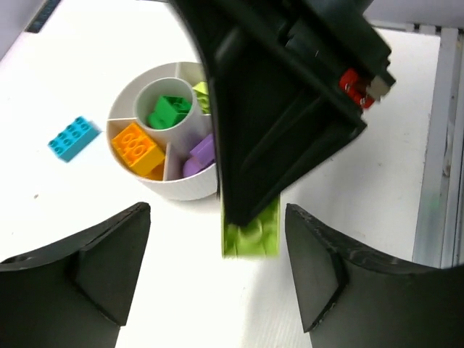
- From the camera's view, which way should the dark green lego @ (x=171, y=110) be slid if it is meant to get closer to the cyan lego @ (x=81, y=132) sideways: right or left?
- Left
- To slide the dark green lego @ (x=171, y=110) until it touches the cyan lego @ (x=81, y=132), which way, left or right, must the dark green lego @ (x=171, y=110) be pushed as seen in the image?
- Left
